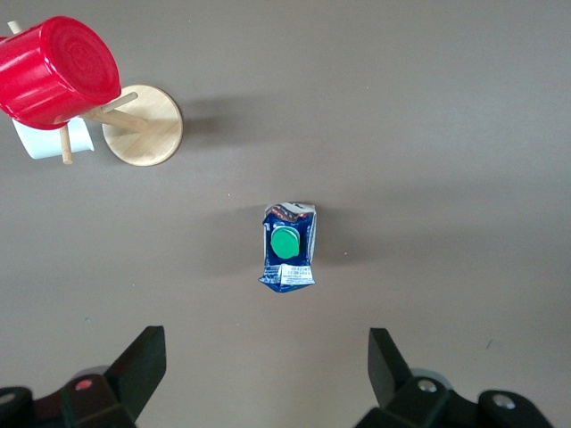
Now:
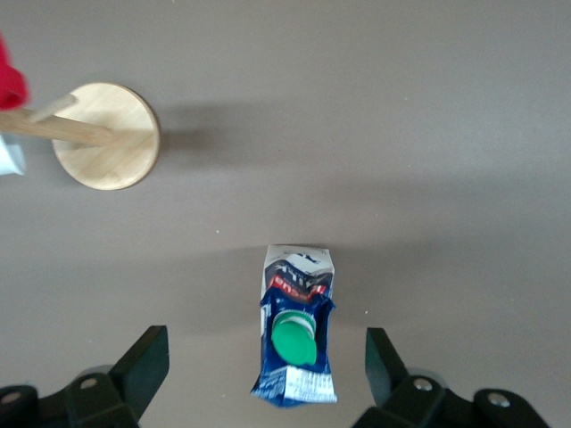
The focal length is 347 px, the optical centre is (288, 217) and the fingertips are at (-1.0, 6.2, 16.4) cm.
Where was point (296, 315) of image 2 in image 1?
[286, 228]
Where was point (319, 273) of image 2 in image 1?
[304, 213]
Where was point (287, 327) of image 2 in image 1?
[280, 234]
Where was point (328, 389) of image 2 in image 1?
[308, 275]
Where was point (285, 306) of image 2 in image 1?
[279, 224]
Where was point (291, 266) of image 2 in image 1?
[284, 207]
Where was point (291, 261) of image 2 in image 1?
[284, 205]
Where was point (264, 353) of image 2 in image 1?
[266, 256]
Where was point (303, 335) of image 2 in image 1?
[291, 238]
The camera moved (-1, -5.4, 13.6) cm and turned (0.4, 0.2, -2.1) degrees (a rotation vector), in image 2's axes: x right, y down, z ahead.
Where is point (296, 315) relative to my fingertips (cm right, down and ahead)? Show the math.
In image 1: (286, 228)
Lens distortion: small
Without the rotation = (286, 228) rotated by (-0.4, -0.2, 2.1) degrees = (284, 230)
Parallax in y = 230 - 315 = -85 px
Pixels from centre = 230 - 217 = 13 px
Depth = (focal length * move down - pixels from centre * move ahead) / parallax = (347 * (-5.4) - 13 * 13.6) / (-85) = (-1873.8 - 176.8) / (-85) = -2050.6 / (-85) = 24.1 cm
Right of the camera = (x - centre x) * depth / focal length = (296 - 288) * 24.1 / 347 = 0.6 cm
Down from the camera = (y - centre y) * depth / focal length = (315 - 217) * 24.1 / 347 = 6.8 cm
From the fingertips = (right, down, depth) - fingertips = (0.6, 6.8, 24.1) - (-1.0, 6.2, 16.4) = (1.6, 0.6, 7.7) cm
Would closing now pinch that exact spot? no
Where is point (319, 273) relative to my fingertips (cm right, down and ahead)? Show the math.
In image 1: (304, 213)
Lens distortion: small
Without the rotation = (304, 213) rotated by (-0.4, -0.2, 2.1) degrees = (303, 216)
Parallax in y = 216 - 273 = -57 px
Pixels from centre = 216 - 217 = -1 px
Depth = (focal length * move down - pixels from centre * move ahead) / parallax = (347 * (-5.4) - (-1) * 13.6) / (-57) = (-1873.8 - (-13.6)) / (-57) = -1860.2 / (-57) = 32.6 cm
Right of the camera = (x - centre x) * depth / focal length = (319 - 288) * 32.6 / 347 = 2.9 cm
Down from the camera = (y - centre y) * depth / focal length = (273 - 217) * 32.6 / 347 = 5.3 cm
From the fingertips = (right, down, depth) - fingertips = (2.9, 5.3, 32.6) - (-1.0, 6.2, 16.4) = (3.9, -0.9, 16.2) cm
Would closing now pinch that exact spot? no
